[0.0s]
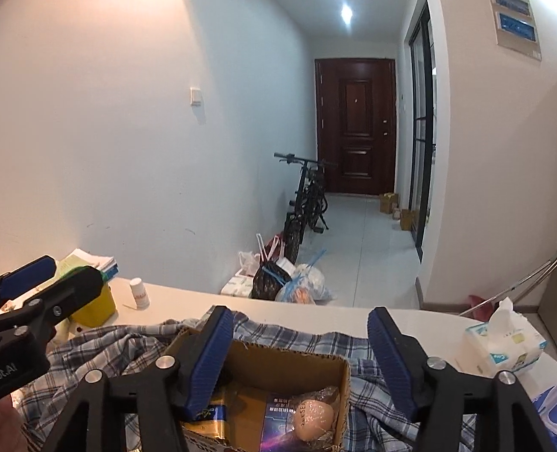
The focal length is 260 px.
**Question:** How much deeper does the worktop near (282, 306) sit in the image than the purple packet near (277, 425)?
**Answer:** by 27 cm

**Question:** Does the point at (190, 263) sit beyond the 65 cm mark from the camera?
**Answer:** yes

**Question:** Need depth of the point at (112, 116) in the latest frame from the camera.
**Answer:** The depth is 76 cm.

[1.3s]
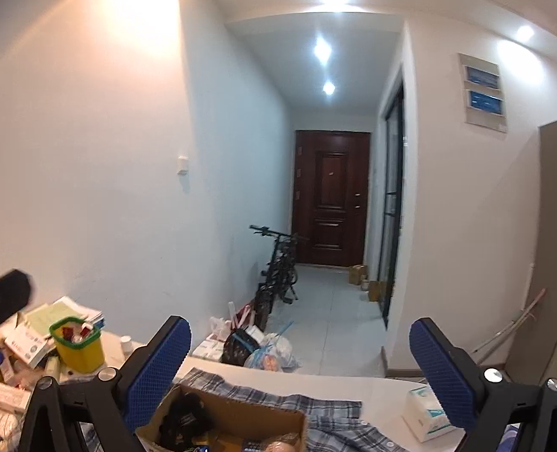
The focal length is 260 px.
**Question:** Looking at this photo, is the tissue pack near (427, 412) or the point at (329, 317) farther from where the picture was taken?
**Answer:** That's the point at (329, 317).

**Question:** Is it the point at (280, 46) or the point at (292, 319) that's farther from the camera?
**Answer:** That would be the point at (292, 319).

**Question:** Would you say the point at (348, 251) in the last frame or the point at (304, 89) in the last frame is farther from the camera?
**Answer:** The point at (348, 251) in the last frame is the farther one.

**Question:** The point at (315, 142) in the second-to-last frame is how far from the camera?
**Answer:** 380 cm, roughly.

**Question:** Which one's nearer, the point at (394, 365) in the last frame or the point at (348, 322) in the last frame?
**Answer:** It looks like the point at (394, 365) in the last frame is nearer.

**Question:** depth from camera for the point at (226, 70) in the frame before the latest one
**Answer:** About 140 cm from the camera.

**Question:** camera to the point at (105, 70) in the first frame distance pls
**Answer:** Around 66 cm.

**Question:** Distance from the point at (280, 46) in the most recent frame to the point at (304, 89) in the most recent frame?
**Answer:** Best guess: 110 cm.

